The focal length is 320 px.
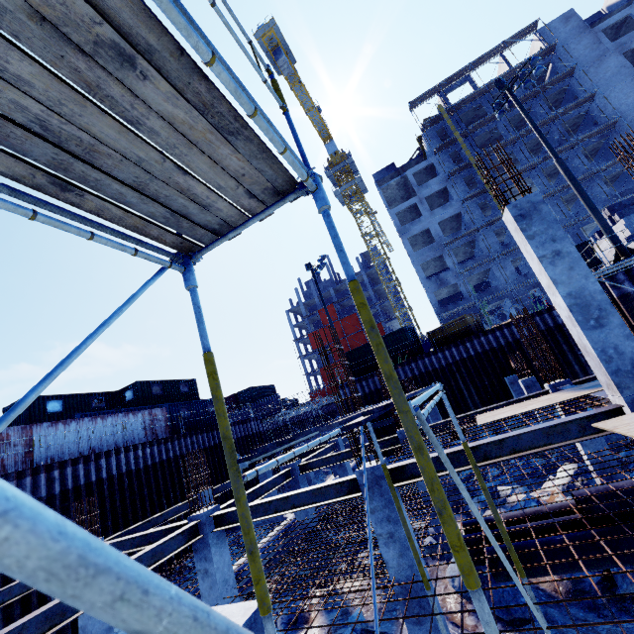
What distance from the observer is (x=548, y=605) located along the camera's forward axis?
7.29 m

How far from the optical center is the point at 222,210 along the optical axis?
274cm

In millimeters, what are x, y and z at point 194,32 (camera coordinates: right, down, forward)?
(-548, -1275, 1419)

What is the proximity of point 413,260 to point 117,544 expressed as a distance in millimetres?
38555

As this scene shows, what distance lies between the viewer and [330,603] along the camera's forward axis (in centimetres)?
1061

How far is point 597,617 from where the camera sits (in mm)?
6836

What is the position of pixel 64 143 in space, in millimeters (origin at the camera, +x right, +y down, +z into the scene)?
(-1455, -1004, 1830)

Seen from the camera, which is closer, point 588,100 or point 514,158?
point 588,100

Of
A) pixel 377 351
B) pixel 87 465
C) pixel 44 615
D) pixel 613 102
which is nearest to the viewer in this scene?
pixel 377 351

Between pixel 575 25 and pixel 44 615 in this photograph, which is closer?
pixel 44 615

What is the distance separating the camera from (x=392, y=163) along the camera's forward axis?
52.2 metres

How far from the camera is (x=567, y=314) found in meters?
5.96

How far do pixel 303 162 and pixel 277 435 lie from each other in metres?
37.3

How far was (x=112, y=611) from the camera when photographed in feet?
0.98

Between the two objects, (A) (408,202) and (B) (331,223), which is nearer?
(B) (331,223)

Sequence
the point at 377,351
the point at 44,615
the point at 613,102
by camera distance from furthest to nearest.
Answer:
1. the point at 613,102
2. the point at 44,615
3. the point at 377,351

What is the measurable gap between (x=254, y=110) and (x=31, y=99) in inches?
43.4

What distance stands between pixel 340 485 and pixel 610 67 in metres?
52.4

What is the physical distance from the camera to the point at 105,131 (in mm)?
1843

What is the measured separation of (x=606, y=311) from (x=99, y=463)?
2000 centimetres

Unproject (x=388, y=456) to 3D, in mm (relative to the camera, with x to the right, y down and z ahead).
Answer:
(5264, 10201, 23234)

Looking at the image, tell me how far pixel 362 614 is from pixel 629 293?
600 inches

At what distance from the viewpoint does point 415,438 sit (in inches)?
81.4
